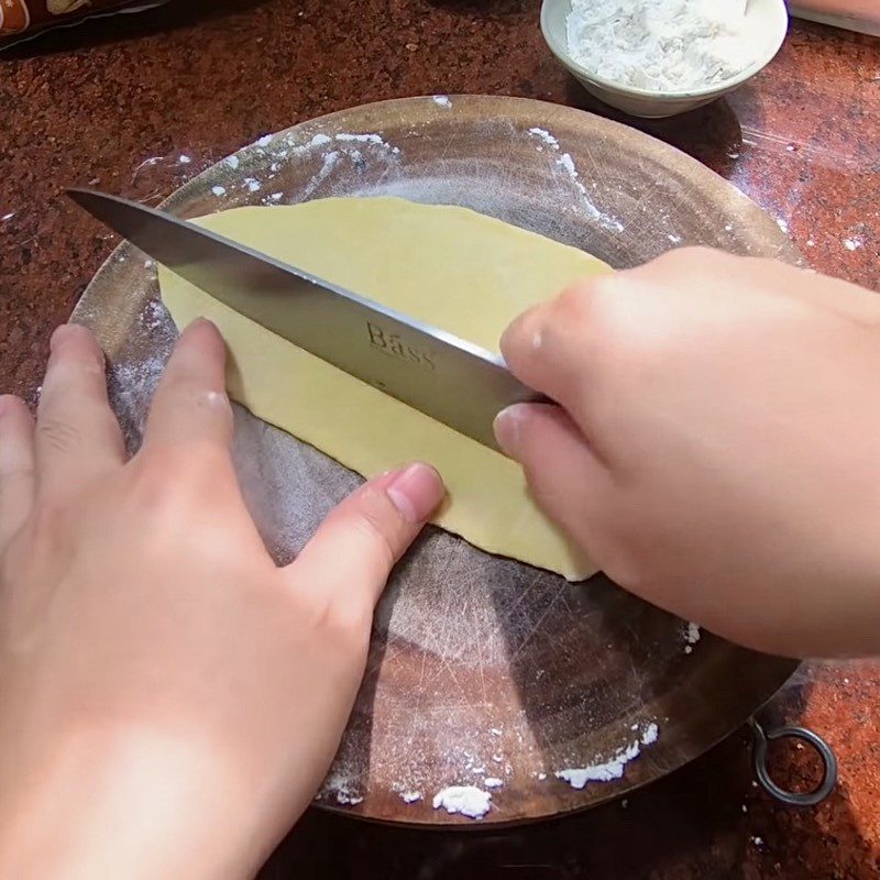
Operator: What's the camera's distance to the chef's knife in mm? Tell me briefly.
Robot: 514mm, roughly.
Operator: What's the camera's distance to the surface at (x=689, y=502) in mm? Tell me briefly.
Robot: 408mm, roughly.
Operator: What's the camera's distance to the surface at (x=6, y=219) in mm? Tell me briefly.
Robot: 626mm, roughly.
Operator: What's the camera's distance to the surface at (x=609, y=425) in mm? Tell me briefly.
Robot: 421mm, roughly.
